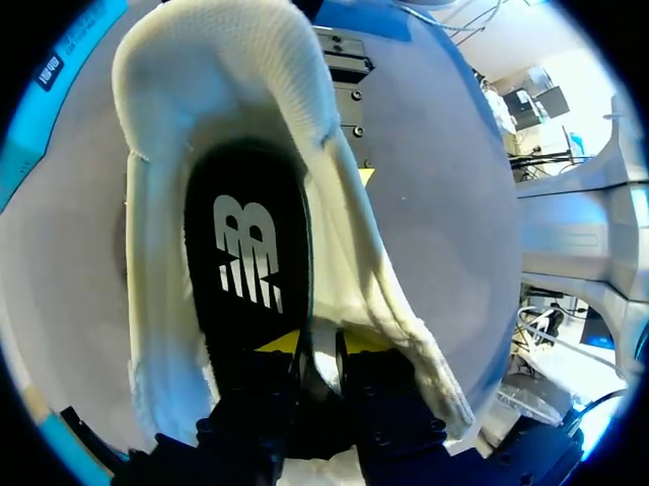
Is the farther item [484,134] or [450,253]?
[484,134]

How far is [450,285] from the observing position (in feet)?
0.585

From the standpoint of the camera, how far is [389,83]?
15.9 centimetres

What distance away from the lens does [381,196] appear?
155mm

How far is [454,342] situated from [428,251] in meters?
0.115

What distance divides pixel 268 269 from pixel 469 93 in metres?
0.356

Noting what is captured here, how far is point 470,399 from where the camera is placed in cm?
21.3

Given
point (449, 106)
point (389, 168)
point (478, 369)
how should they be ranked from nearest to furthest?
point (389, 168) < point (449, 106) < point (478, 369)

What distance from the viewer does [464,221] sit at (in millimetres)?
183

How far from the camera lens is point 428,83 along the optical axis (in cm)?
17.4

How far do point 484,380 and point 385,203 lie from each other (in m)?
0.331

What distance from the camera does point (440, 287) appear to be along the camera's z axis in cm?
17.4

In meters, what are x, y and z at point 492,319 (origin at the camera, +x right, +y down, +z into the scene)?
(0.226, 0.095, 0.207)

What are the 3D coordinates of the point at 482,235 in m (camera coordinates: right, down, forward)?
(0.180, -0.014, 0.193)

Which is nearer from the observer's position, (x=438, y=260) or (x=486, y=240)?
(x=438, y=260)

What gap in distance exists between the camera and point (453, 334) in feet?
0.603

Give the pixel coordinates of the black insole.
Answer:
(248, 273)

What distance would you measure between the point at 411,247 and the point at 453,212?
2.62 inches
